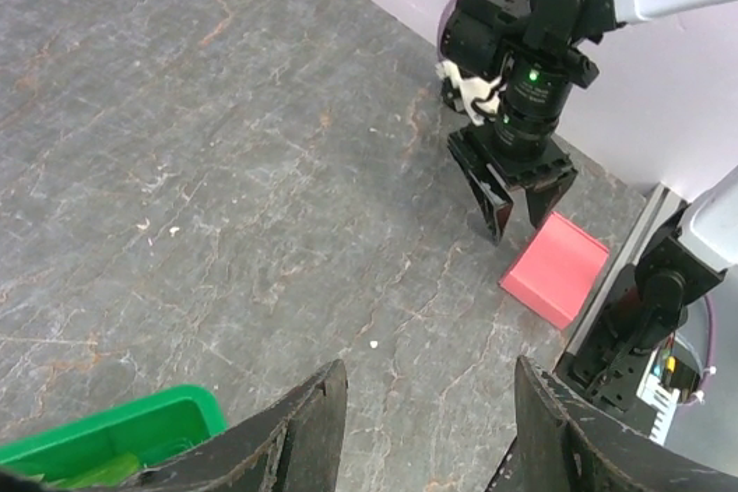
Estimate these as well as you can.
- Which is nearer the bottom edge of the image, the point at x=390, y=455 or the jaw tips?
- the point at x=390, y=455
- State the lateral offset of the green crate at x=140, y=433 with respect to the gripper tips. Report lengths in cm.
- left: 18.7 centimeters
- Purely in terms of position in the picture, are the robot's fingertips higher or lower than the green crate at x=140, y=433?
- higher
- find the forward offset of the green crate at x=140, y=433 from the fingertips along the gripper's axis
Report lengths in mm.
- 79 millimeters
